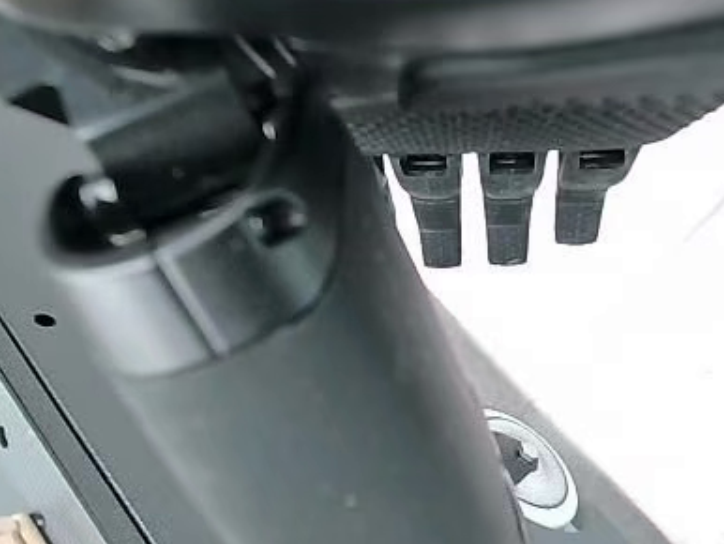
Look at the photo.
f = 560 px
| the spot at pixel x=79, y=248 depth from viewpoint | 52 millimeters |
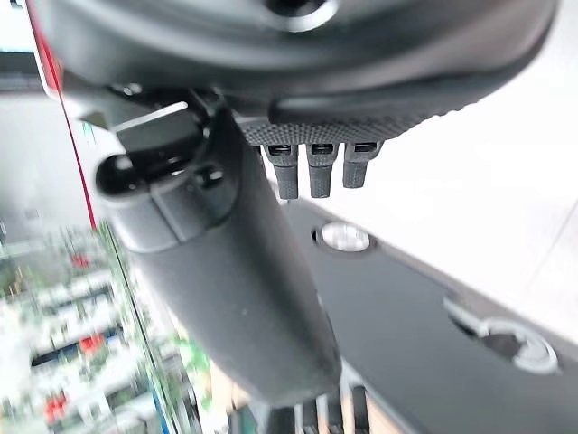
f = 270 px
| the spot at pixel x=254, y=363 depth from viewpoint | 77 millimeters |
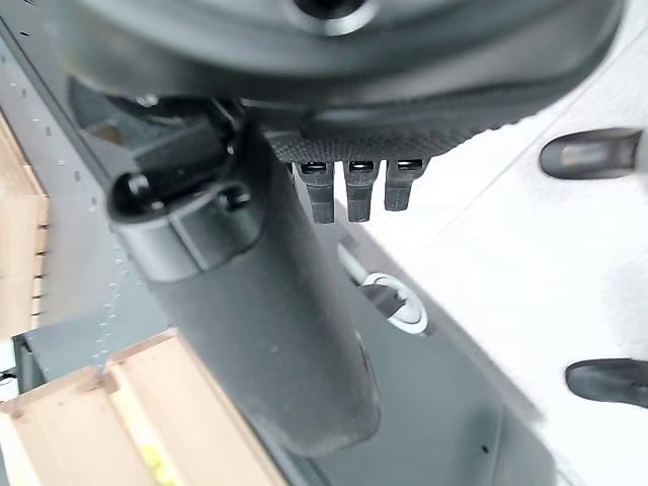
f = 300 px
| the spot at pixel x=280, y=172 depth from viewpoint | 61 millimeters |
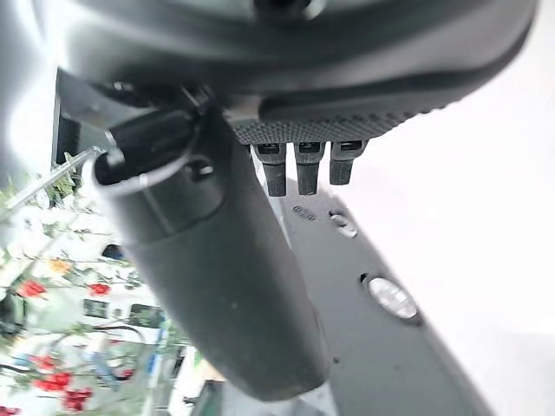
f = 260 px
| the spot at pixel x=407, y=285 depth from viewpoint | 745 millimeters |
